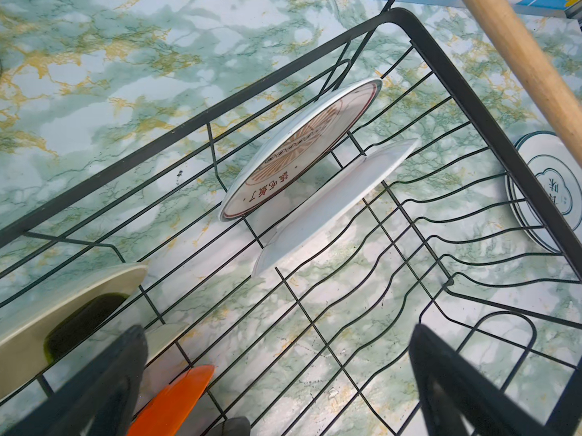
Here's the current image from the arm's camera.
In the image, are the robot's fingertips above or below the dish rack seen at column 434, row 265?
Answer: below
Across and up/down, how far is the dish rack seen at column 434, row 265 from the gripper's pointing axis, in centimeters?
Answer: right 21.1 centimeters, down 16.1 centimeters
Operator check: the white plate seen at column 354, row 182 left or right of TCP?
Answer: right
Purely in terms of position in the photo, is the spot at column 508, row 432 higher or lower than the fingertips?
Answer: lower
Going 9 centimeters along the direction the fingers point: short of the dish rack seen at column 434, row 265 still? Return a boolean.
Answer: true
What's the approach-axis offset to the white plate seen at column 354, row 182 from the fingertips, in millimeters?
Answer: 101 millimeters
